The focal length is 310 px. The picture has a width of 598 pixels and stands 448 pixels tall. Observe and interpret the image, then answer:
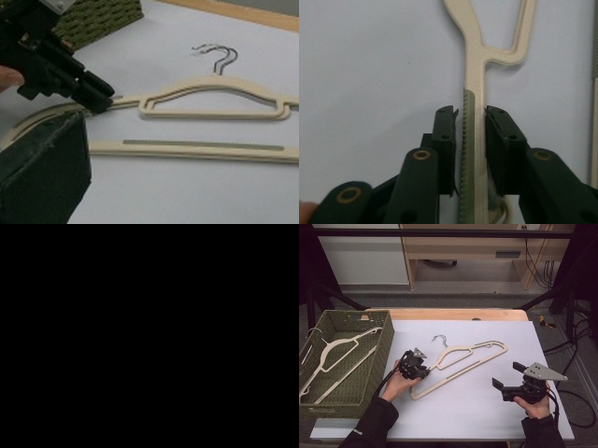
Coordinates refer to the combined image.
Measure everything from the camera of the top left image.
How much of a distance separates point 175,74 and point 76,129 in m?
0.32

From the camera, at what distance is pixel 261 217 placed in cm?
22.1

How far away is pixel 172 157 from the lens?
0.29 meters

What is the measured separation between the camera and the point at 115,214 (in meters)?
0.25

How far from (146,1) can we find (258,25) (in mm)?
246

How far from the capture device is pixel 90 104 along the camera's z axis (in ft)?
1.15

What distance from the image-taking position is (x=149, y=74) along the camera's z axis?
1.335ft

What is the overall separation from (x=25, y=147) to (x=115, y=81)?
33.5 centimetres

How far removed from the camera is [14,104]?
1.342ft

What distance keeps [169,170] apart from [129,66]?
0.20m

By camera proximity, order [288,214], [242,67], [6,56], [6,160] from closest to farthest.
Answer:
[6,160] → [288,214] → [6,56] → [242,67]

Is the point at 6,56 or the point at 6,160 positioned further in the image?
the point at 6,56

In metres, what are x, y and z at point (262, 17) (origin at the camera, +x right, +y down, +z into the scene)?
(0.200, -0.168, 0.522)

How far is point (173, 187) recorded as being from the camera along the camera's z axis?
261 mm

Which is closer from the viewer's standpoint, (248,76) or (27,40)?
(27,40)

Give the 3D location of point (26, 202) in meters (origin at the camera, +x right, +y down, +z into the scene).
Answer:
(-0.025, 0.018, 0.070)

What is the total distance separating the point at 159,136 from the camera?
31.3 cm
